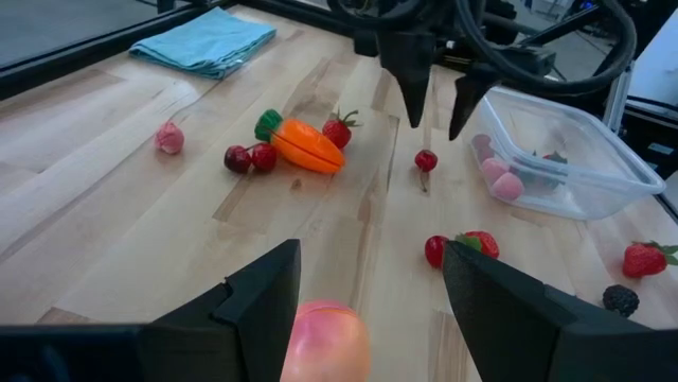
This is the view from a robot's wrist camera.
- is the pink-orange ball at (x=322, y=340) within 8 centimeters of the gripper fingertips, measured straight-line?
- No
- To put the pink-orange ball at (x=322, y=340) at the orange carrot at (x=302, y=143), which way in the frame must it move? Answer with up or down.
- Up
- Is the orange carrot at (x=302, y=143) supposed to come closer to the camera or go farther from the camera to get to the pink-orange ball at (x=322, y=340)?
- Closer
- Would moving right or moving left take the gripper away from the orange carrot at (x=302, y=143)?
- Right
